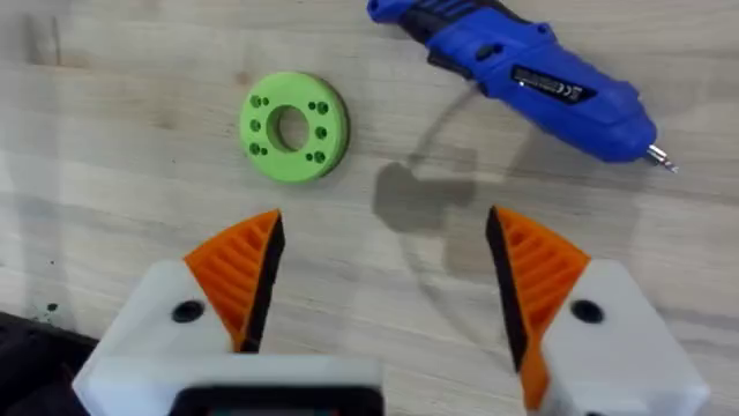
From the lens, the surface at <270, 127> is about 13.8 inches away.
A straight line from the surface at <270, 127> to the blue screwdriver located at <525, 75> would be 8.0 inches long.
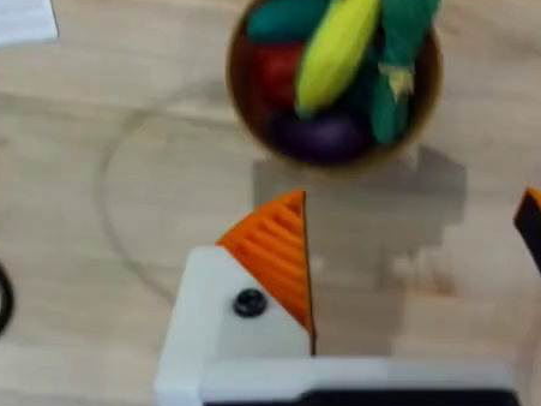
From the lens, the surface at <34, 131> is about 16.9 inches away.
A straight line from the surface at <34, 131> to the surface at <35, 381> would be 9.1 inches long.
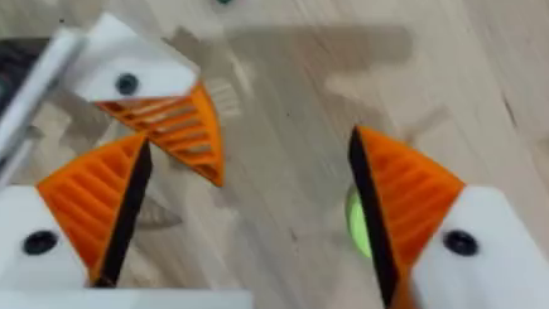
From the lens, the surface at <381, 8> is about 15.0 inches away.
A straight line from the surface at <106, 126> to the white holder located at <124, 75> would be 8.0 inches long.
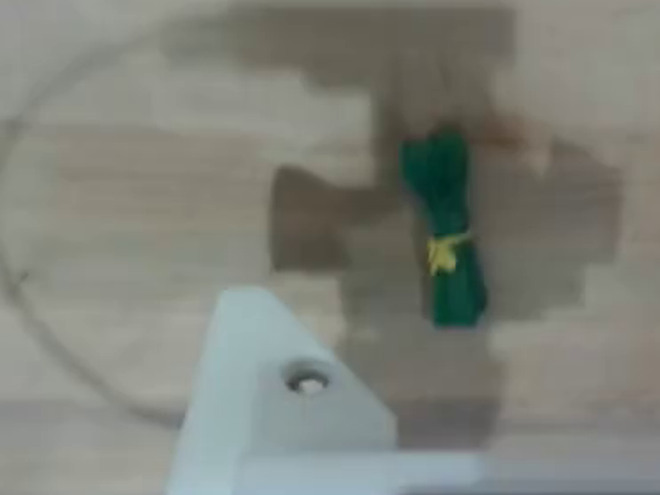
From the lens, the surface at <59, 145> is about 13.4 inches away.
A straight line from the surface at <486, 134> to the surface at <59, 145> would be 8.6 inches long.
